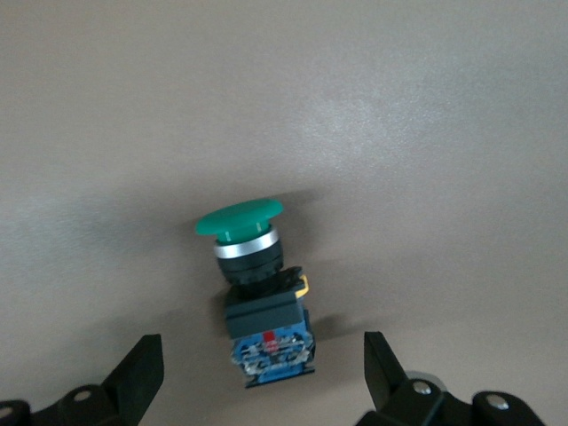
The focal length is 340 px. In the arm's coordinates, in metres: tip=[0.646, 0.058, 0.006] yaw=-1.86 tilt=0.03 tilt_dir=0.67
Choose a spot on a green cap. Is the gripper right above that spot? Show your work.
Green cap: pixel (241, 222)
Going straight down, the gripper lands at: (263, 339)
Gap right in the picture ≈ -0.008 m
Gap up in the picture ≈ 0.057 m
Picture right, in the arm's axes = (cos(yaw), sin(yaw)) = (cos(-1.86), sin(-1.86)) = (-0.285, -0.958)
Picture up, in the arm's axes = (-sin(yaw), cos(yaw)) = (0.958, -0.285)
Move = gap right × picture right + gap up × picture up = -0.008 × (-0.285, -0.958) + 0.057 × (0.958, -0.285) = (0.057, -0.009) m
Target = tip + move = (0.646, 0.058) + (0.057, -0.009) = (0.703, 0.049) m
Distance to move = √(0.057² + (-0.009)²) = 0.058 m
Lined up (within 0.02 m)? 0.058 ≥ 0.02, so no
